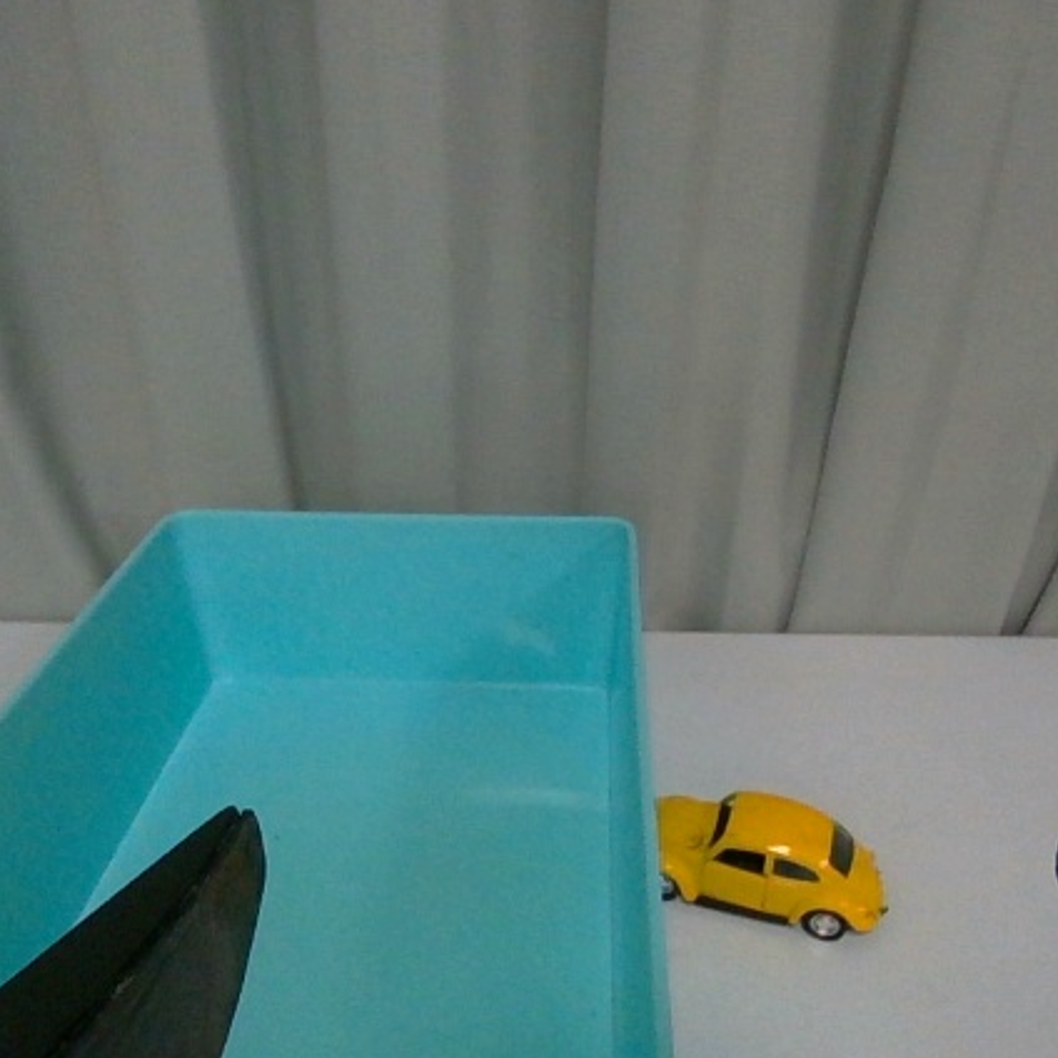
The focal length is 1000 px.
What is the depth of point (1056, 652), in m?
0.598
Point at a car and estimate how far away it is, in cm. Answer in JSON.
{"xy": [769, 864], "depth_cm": 39.8}
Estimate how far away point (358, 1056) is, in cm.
35.9
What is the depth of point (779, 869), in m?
0.398
